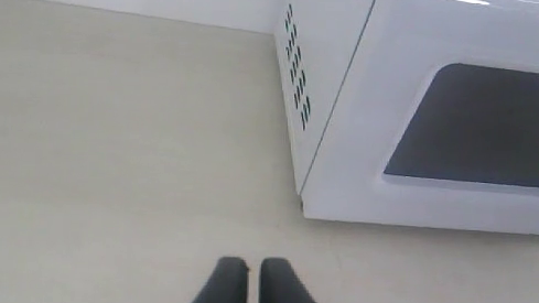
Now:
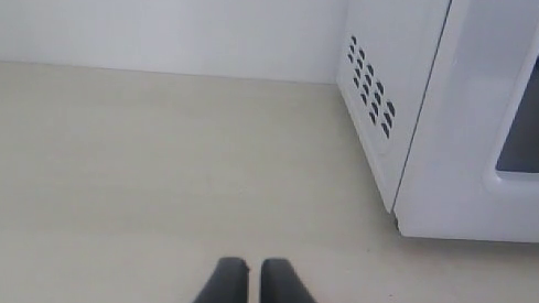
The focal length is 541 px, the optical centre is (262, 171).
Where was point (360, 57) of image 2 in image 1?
[293, 33]
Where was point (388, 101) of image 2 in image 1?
[307, 97]
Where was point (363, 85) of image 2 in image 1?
[292, 62]
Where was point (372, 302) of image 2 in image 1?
hidden
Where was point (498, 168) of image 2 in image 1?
[386, 172]
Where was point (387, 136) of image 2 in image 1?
[303, 128]
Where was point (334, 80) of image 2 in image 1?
[272, 33]
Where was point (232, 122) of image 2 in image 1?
[171, 80]
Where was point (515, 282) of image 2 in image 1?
[388, 257]
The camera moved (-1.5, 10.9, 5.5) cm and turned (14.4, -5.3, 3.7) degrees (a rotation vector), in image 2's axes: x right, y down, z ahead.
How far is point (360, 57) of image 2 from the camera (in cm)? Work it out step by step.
Same point in image 1: (293, 33)
Lens distortion: small
Without the rotation = (293, 33) rotated by (-14.4, 5.3, -3.7) degrees = (338, 168)
Disparity in y = 168 - 57 = 111 px
Pixels from centre = 168 - 171 = -3 px
Depth = (focal length * move down - pixels from centre * move ahead) / disparity = (541 * 10.9 - (-3) * 5.5) / 111 = (5896.9 - (-16.5)) / 111 = 5913.4 / 111 = 53.3 cm
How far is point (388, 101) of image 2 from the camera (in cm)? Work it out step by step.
Same point in image 1: (307, 97)
Lens distortion: small
Without the rotation = (307, 97) rotated by (-14.4, 5.3, -3.7) degrees = (357, 229)
Disparity in y = 229 - 101 = 128 px
Pixels from centre = 229 - 171 = 58 px
Depth = (focal length * move down - pixels from centre * move ahead) / disparity = (541 * 10.9 - 58 * 5.5) / 128 = (5896.9 - 319) / 128 = 5577.9 / 128 = 43.6 cm
